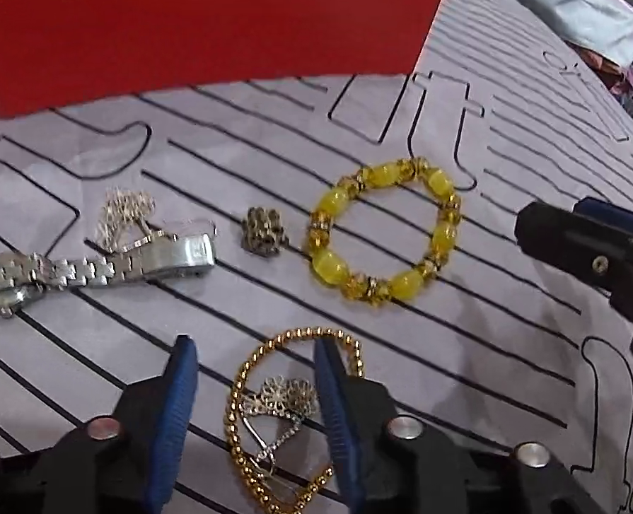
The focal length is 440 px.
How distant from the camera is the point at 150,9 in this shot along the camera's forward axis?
146 mm

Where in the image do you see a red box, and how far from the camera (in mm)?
(204,27), 164 mm

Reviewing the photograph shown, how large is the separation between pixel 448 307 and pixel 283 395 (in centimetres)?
7.3

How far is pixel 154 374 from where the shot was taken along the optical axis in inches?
4.98

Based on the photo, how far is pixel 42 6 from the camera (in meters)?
0.12

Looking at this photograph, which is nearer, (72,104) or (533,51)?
(72,104)

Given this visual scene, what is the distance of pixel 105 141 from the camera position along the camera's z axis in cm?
16.5

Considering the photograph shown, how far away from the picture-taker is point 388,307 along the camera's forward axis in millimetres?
159

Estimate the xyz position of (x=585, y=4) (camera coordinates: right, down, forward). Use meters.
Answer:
(0.423, -0.361, 0.480)

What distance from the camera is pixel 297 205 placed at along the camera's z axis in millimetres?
172

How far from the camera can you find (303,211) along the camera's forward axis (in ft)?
0.56

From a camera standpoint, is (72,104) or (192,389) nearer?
(192,389)

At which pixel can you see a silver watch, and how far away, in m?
[83, 268], 0.134 m

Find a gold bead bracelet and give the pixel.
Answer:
(236, 406)

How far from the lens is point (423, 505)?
61 mm

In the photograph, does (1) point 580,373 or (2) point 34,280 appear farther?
(1) point 580,373

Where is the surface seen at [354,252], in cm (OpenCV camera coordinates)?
(1.5, -0.2, 16.7)

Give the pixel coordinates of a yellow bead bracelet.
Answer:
[384,232]

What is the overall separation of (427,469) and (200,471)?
2.96 inches

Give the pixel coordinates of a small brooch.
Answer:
(264,232)

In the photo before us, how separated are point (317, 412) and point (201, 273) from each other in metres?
0.06

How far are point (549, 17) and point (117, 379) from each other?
630mm
